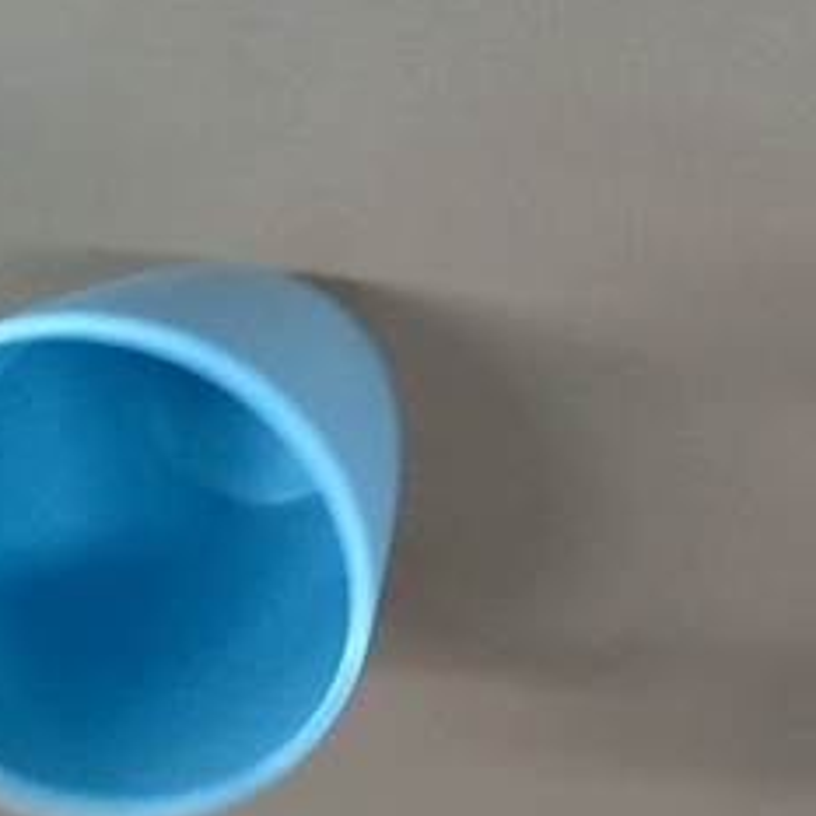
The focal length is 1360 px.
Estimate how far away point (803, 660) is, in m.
0.312
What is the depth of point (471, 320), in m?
0.285
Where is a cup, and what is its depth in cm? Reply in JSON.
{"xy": [120, 551], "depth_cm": 26.6}
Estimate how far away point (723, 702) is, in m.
0.315
